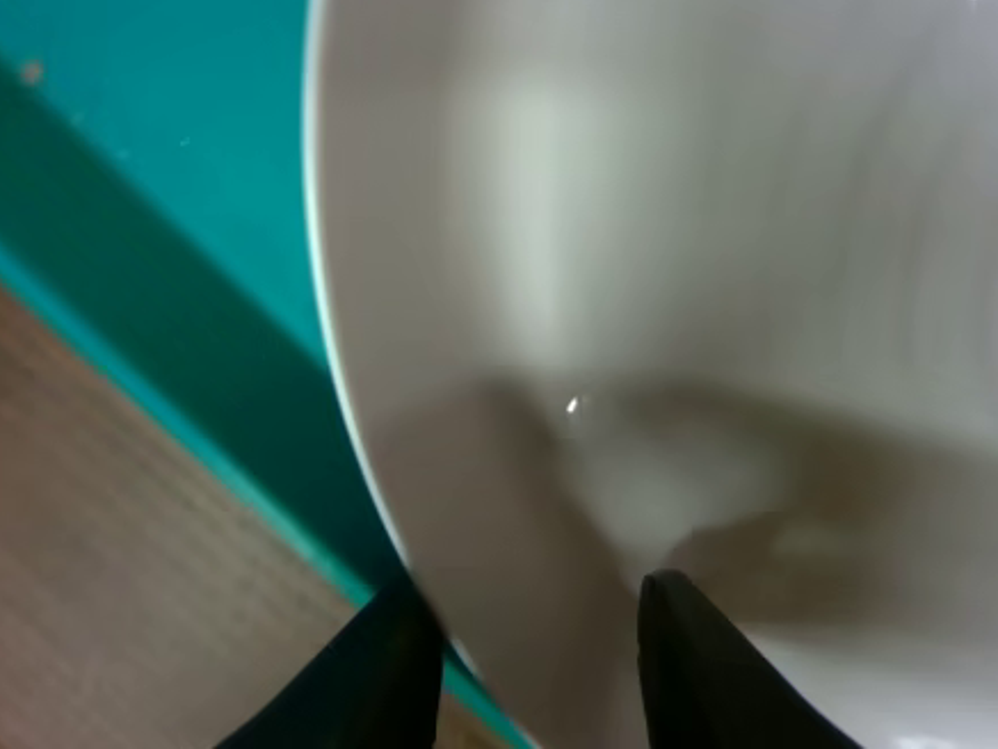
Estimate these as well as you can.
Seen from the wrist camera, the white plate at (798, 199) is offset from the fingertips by 2.8 cm to the right.
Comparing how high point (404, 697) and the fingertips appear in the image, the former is lower.
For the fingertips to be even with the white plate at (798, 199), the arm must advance 0.7 cm.
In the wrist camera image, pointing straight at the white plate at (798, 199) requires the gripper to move up.
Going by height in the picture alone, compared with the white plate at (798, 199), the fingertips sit lower.
